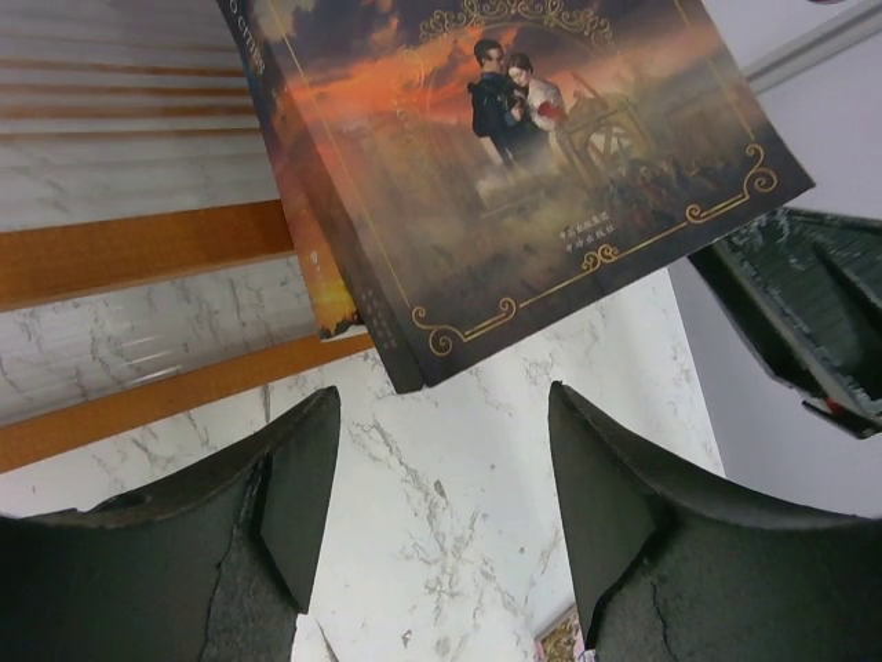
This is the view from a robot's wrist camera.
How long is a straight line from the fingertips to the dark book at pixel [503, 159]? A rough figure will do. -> The dark book at pixel [503, 159] is 3 inches away.
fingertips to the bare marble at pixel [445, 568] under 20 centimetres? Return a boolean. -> False
